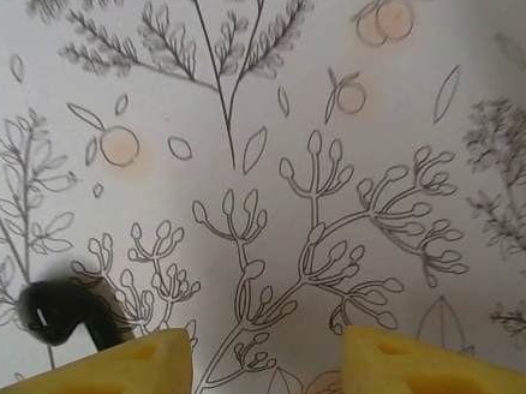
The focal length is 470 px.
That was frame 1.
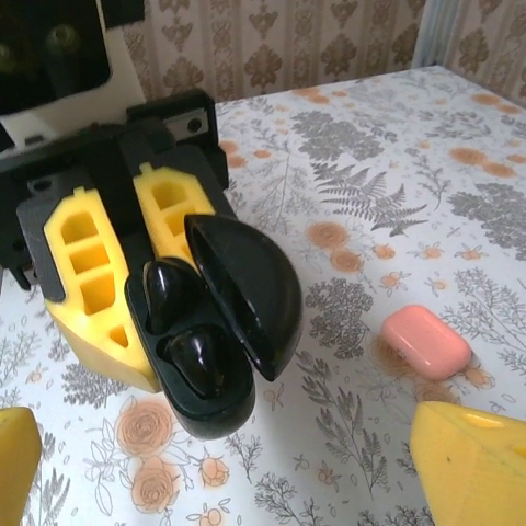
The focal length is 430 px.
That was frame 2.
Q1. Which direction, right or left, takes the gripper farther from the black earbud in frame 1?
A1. right

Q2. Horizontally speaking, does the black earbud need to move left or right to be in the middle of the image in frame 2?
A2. right

